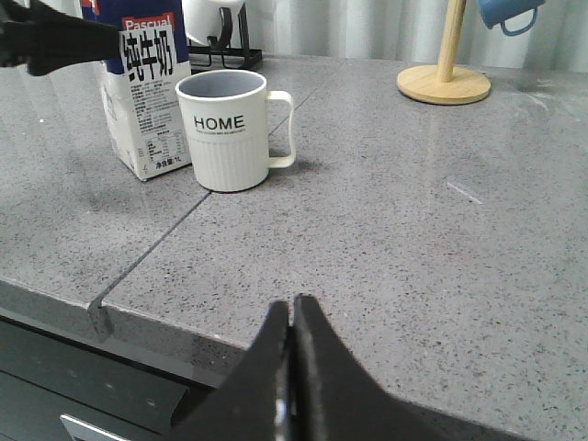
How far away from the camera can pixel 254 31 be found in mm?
862

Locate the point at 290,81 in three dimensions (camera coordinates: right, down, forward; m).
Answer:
(-0.001, -0.200, 0.706)

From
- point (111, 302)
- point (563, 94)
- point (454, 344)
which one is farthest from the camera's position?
point (563, 94)

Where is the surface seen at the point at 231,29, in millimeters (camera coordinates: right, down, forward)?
(-86, -261, 659)

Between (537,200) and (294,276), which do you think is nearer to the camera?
(294,276)

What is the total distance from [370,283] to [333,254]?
0.137 ft

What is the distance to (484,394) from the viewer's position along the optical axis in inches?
10.01

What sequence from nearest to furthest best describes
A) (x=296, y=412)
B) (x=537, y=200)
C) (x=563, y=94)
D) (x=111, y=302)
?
(x=296, y=412) < (x=111, y=302) < (x=537, y=200) < (x=563, y=94)

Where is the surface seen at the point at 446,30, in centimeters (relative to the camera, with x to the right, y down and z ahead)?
(20.4, -23.4, 59.7)

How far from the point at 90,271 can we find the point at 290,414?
31.6 centimetres

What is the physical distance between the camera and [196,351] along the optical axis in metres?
0.309

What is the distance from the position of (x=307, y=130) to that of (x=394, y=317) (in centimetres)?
30.6

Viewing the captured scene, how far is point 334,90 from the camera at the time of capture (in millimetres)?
663

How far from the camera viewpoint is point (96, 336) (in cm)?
33.8

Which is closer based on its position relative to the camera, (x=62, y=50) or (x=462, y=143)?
(x=62, y=50)

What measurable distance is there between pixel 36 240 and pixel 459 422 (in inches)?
13.86

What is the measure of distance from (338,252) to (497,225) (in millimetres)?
138

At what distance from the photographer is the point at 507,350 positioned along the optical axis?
278mm

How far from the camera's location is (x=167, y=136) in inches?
17.95

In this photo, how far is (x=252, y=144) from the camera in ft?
1.371

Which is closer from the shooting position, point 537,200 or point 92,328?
point 92,328

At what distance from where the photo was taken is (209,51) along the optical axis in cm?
81.3

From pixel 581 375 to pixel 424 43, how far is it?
2.054ft
